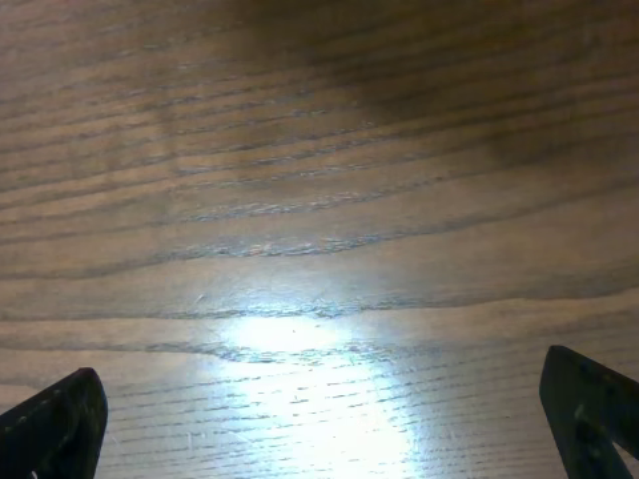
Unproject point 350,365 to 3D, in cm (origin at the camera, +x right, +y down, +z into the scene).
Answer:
(1.2, 5.0, 17.3)

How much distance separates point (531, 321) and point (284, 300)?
0.310ft

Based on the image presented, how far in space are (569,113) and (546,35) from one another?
0.089ft

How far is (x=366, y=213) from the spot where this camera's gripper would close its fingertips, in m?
0.080

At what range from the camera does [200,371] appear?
17.8 centimetres

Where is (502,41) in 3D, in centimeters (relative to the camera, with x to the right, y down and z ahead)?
(6.1, -6.6, 14.4)

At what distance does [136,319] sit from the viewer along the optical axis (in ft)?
0.570

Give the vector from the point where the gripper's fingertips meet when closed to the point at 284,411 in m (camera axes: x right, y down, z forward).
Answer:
(-0.012, 0.037, 0.085)

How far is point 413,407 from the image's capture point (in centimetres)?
17.6

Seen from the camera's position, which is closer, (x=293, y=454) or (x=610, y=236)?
(x=610, y=236)

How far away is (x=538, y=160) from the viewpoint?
0.151m

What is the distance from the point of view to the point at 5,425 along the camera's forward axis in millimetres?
68

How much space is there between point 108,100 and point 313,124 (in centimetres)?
7.5

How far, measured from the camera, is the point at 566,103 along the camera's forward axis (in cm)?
14.7

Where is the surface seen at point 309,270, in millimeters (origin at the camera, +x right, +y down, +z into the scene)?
(-4, 12, 165)

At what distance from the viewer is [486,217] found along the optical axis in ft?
0.515

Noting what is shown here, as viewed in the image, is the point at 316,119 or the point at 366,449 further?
the point at 366,449

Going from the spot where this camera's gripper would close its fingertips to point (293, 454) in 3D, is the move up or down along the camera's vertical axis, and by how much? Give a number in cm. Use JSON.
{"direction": "down", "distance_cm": 5.7}

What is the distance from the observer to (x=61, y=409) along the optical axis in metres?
0.079

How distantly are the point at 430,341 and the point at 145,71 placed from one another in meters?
0.146

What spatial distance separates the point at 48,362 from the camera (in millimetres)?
181

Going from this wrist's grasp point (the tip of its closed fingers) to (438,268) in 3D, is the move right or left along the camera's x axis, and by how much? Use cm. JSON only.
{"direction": "right", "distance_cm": 4.7}

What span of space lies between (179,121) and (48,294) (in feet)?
0.297
